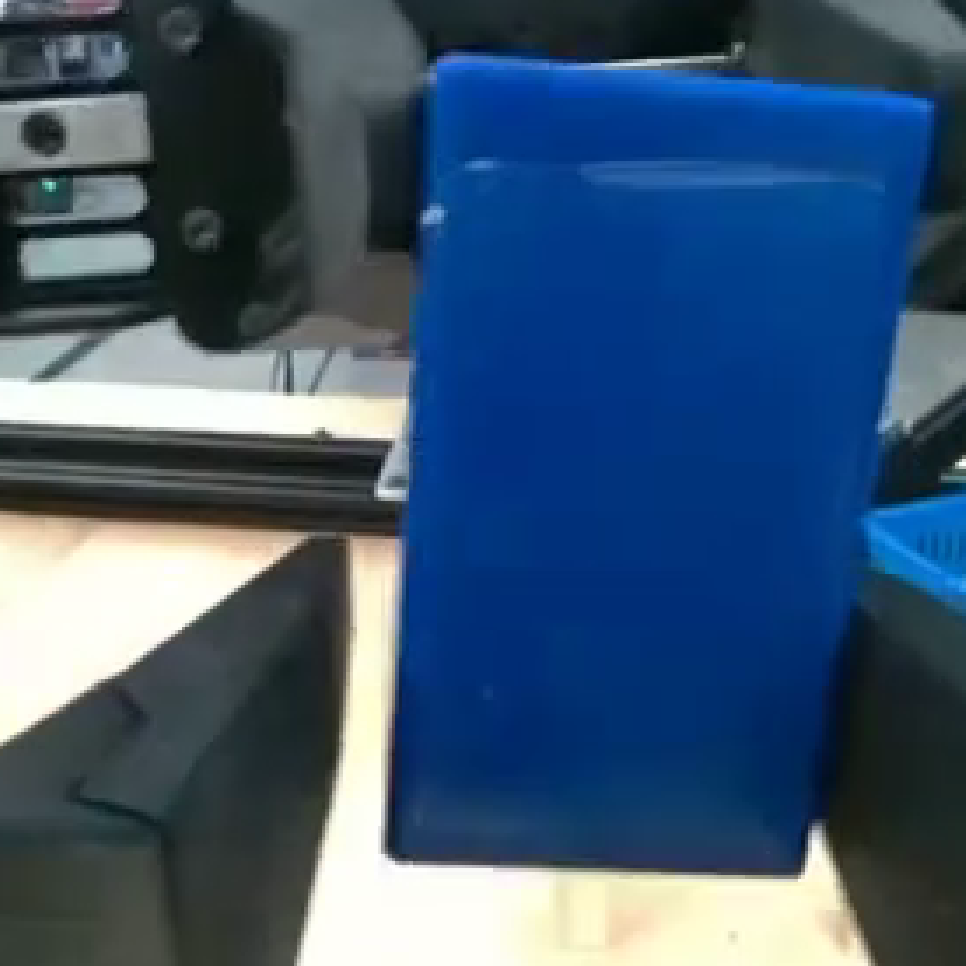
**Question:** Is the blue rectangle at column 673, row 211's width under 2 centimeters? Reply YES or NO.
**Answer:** NO

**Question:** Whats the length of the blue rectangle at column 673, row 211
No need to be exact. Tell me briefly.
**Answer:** I'd guess 6 centimeters.

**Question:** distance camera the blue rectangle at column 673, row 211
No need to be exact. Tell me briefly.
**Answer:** I'd say 8 centimeters.

